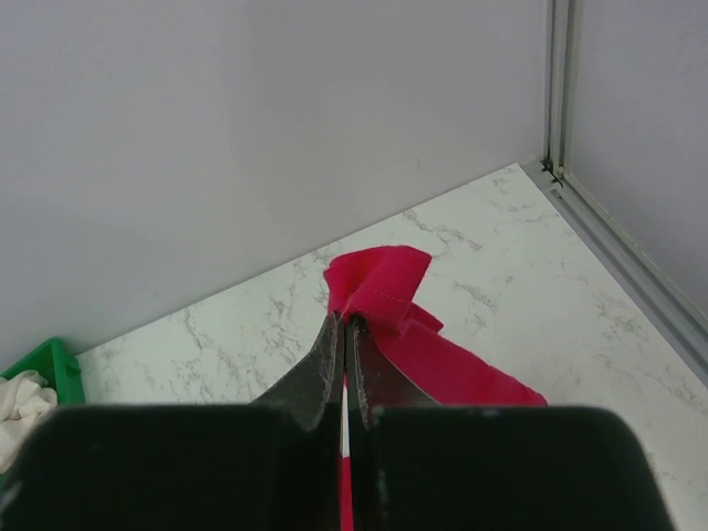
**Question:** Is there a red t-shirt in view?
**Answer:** yes

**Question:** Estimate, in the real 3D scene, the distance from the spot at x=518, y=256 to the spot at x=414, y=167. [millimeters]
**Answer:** 202

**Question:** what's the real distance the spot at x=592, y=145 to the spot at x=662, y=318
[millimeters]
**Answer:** 253

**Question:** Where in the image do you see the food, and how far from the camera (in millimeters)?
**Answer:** not in view

